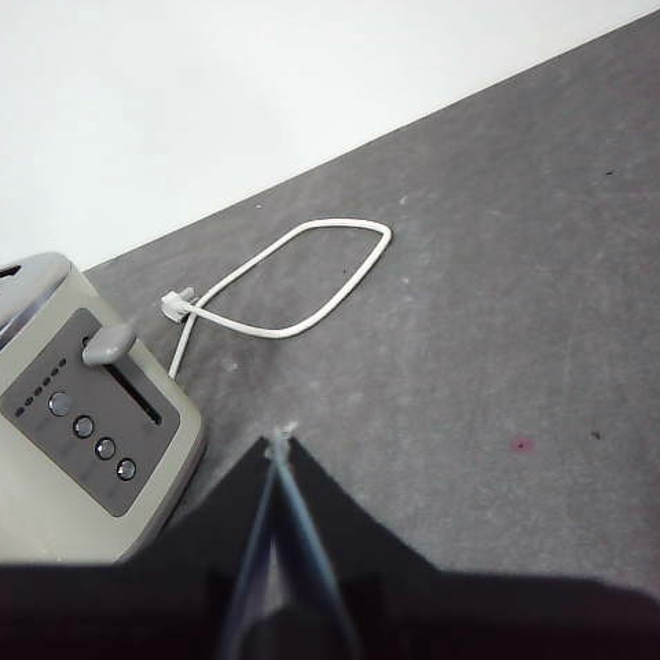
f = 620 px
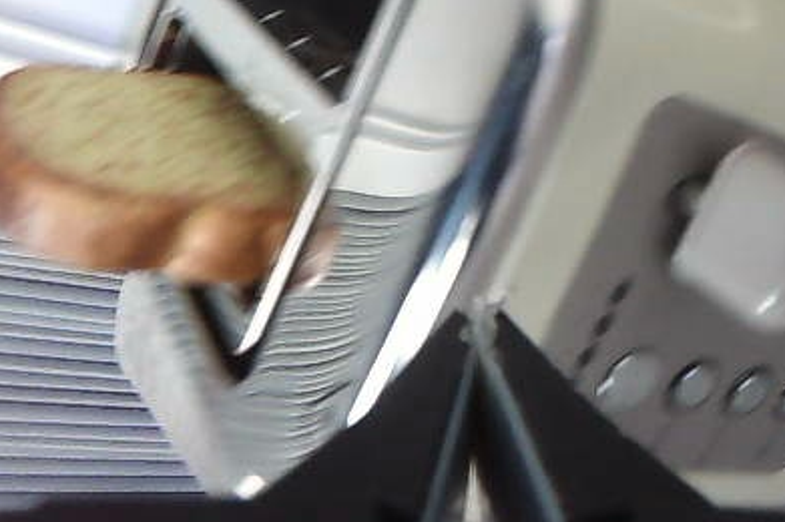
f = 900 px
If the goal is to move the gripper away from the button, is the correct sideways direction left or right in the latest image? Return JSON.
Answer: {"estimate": "left"}
